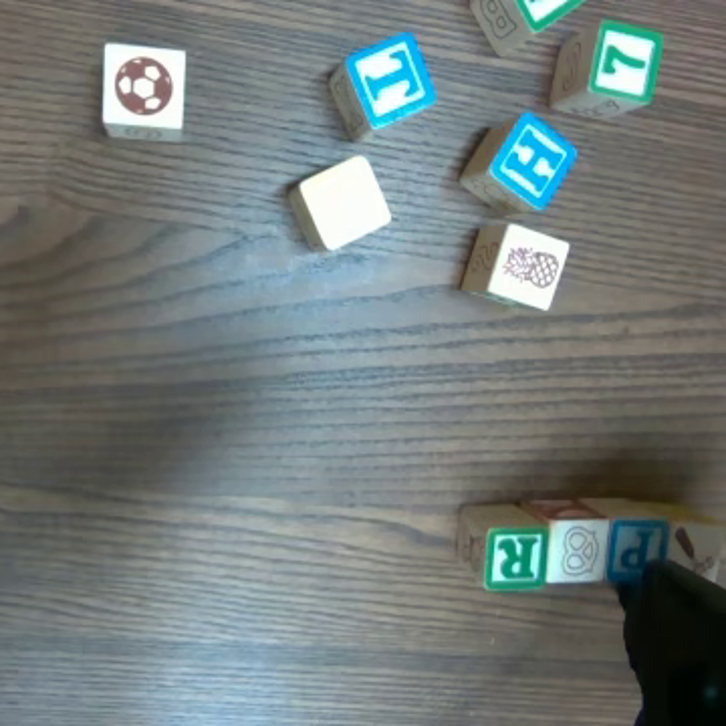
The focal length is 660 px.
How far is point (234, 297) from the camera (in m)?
0.294
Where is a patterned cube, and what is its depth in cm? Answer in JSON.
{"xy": [382, 83], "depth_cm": 26.0}
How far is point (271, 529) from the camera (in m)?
0.311
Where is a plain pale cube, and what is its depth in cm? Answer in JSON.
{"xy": [337, 198], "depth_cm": 26.4}
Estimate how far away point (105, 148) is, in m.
0.278
